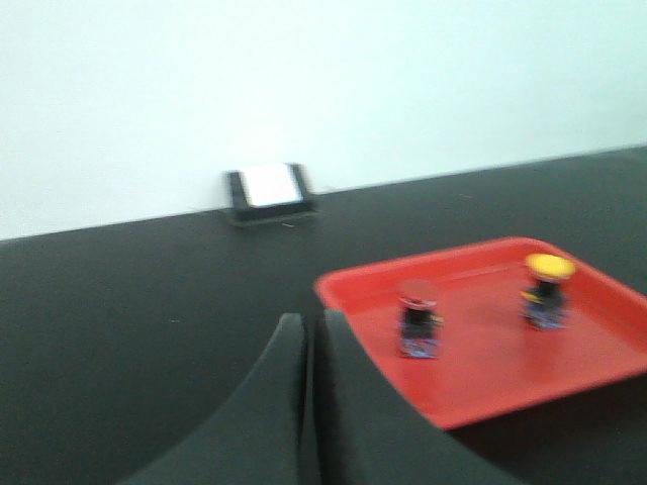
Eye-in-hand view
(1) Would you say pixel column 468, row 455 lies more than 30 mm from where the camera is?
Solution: yes
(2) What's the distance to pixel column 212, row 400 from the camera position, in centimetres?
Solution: 48.4
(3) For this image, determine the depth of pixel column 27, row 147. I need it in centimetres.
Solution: 81.4
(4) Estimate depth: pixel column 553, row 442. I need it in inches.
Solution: 16.5
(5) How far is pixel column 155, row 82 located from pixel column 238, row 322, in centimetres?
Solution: 45.5
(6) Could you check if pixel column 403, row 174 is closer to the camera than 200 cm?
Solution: yes
